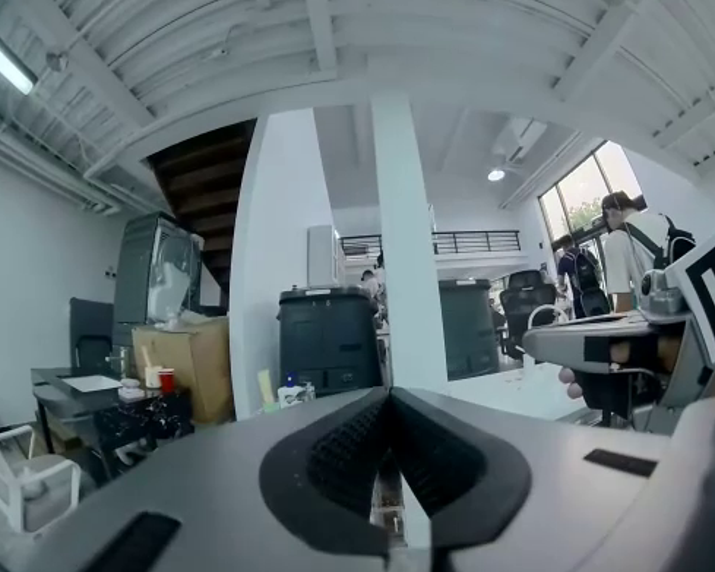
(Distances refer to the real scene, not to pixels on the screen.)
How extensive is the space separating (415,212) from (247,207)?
3.351 ft

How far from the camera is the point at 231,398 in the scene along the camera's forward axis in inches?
44.46

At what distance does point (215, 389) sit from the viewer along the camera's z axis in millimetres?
1024

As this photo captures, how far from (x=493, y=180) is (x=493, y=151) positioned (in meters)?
1.126

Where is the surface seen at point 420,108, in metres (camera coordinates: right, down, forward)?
(1.185, -3.590, 3.585)

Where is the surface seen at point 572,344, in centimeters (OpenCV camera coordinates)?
(15.8, 4.6, 11.8)

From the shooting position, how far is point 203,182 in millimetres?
1980

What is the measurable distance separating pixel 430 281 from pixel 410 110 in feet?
3.247

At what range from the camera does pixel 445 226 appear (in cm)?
558.2

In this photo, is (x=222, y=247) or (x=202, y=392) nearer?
(x=202, y=392)

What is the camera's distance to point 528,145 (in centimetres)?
394.8

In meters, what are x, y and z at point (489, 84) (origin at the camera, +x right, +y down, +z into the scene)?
(0.897, -1.450, 1.051)

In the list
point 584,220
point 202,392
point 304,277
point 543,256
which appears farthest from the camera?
point 543,256

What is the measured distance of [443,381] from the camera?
80.0 cm

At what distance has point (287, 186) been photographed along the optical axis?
184.9 centimetres

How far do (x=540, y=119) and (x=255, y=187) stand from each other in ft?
7.631

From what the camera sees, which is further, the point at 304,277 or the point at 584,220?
the point at 584,220

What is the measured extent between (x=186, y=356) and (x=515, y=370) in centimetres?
163.3

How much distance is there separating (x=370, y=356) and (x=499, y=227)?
6137 millimetres

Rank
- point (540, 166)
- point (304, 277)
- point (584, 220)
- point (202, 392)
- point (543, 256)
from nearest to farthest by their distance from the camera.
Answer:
1. point (202, 392)
2. point (304, 277)
3. point (584, 220)
4. point (540, 166)
5. point (543, 256)

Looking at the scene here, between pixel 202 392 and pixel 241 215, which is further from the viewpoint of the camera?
pixel 241 215

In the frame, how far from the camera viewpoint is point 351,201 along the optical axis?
6234mm

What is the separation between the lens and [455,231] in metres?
5.496
